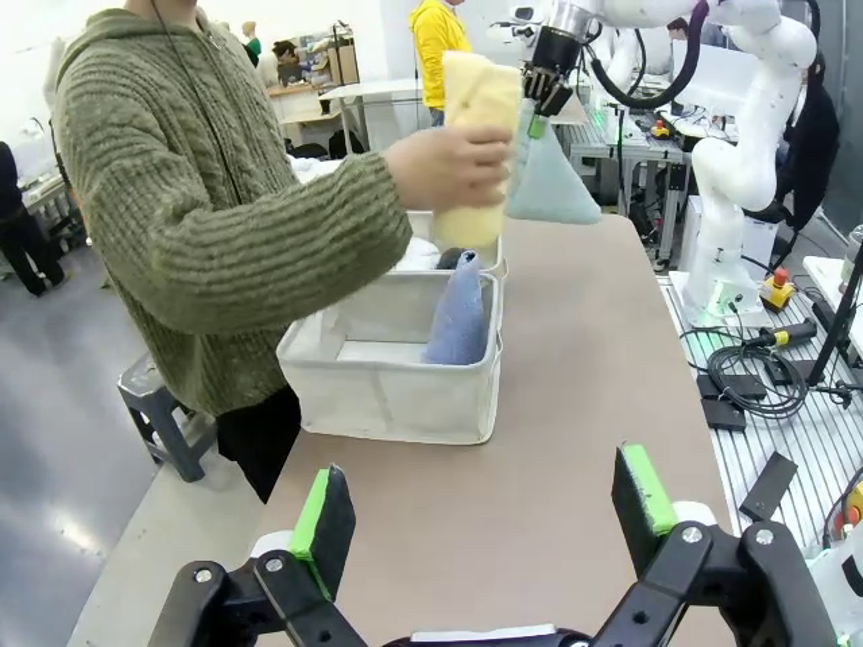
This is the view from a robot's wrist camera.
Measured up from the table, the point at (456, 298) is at 5.9in.
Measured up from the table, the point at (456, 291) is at 6.2in.
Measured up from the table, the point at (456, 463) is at 0.0in.
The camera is 20.6in above the table.
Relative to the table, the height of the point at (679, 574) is 17.1in.
